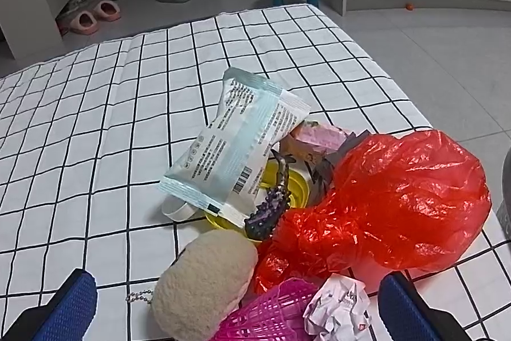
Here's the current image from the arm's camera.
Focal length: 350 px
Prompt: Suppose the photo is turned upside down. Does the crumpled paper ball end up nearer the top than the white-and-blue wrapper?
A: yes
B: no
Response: A

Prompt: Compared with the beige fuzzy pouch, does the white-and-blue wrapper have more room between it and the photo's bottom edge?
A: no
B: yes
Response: B

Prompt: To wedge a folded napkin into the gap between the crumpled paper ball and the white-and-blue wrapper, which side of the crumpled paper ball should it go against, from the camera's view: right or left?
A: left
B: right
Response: A

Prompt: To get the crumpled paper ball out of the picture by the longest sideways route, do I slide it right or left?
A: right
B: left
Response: B

